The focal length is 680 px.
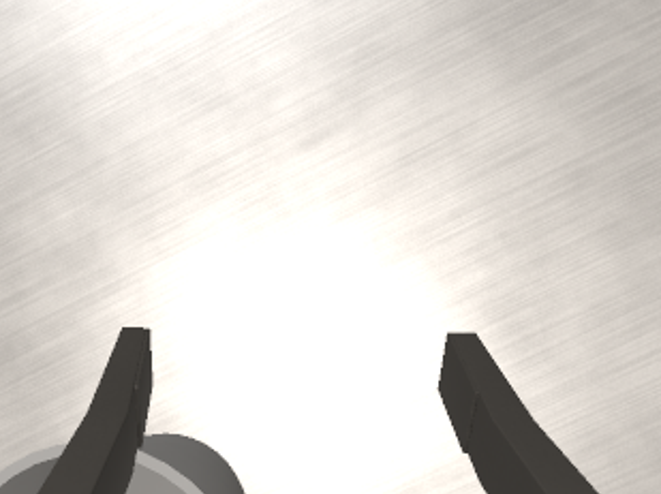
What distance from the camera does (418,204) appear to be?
25.9 cm

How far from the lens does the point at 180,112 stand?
0.262 meters

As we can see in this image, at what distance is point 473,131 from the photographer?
0.855 ft

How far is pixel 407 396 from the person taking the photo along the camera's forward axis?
0.254 metres

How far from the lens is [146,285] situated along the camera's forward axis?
25.8 cm

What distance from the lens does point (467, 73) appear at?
26.2 cm
